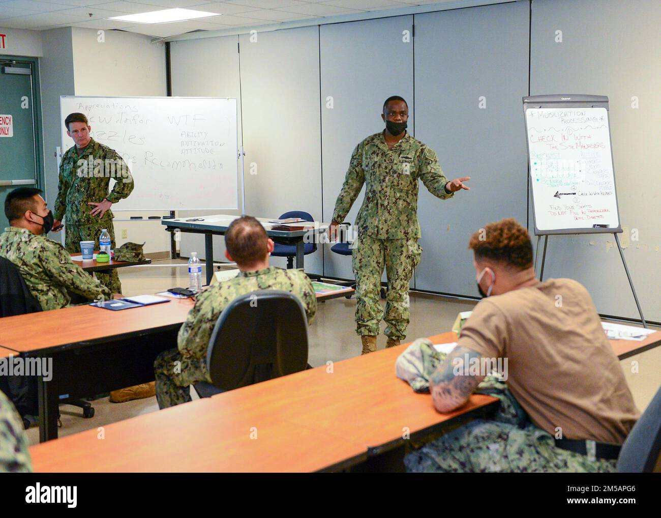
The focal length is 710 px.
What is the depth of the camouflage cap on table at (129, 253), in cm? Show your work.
Edge pixels: (113, 252), (143, 253)
Actual size across the view ≈ 19.7 cm
Apparent size = √((143 - 113)² + (253 - 252)²) = 30 px
Depth = focal length × actual size / apparent size = 710 × 19.7 / 30 = 466.2 cm
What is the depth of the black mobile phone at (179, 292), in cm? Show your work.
Edge pixels: (167, 289), (195, 294)
Actual size across the view ≈ 15.0 cm
Apparent size = √((195 - 167)² + (294 - 289)²) = 28 px
Depth = focal length × actual size / apparent size = 710 × 15.0 / 28 = 380.4 cm
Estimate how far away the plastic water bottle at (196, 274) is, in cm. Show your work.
Edge pixels: (194, 252), (196, 291)
Actual size across the view ≈ 21.7 cm
Apparent size = √((196 - 194)² + (291 - 252)²) = 39 px
Depth = focal length × actual size / apparent size = 710 × 21.7 / 39 = 395.1 cm
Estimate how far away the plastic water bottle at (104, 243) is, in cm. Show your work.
Edge pixels: (104, 228), (109, 258)
Actual size across the view ≈ 21.1 cm
Apparent size = √((109 - 104)² + (258 - 228)²) = 30 px
Depth = focal length × actual size / apparent size = 710 × 21.1 / 30 = 499.4 cm
